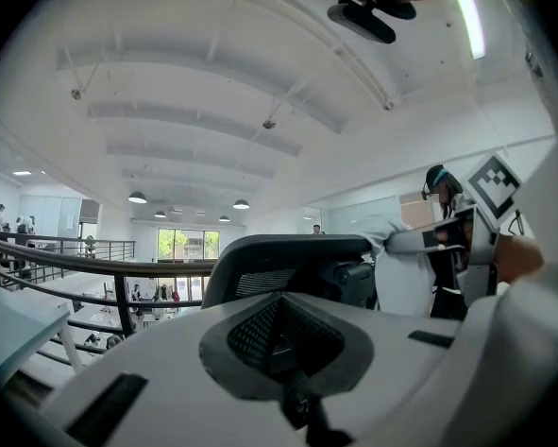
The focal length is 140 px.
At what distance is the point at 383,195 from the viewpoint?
134.32 inches

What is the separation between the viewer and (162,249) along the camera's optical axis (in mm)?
5330

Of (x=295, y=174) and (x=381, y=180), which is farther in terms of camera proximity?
(x=295, y=174)

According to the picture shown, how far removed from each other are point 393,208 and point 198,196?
276.59 inches

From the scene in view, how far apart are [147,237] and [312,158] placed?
7417 millimetres

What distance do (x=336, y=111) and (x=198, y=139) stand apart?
338.7cm

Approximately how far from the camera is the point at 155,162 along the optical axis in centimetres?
335.7

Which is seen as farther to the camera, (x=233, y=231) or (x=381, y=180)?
(x=233, y=231)

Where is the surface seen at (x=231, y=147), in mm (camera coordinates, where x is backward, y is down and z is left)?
(-3627, -2141, 1337)

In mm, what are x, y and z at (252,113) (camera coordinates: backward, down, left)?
(-2570, -2356, 567)

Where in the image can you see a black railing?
(74, 259)

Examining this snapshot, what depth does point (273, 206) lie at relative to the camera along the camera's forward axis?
5.218 m

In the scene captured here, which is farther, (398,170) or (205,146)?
(205,146)

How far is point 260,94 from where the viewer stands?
6.673 feet

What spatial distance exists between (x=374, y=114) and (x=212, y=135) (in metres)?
3.696

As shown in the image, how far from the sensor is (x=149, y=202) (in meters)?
4.952

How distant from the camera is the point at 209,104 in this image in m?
2.196

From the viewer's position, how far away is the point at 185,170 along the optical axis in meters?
4.125
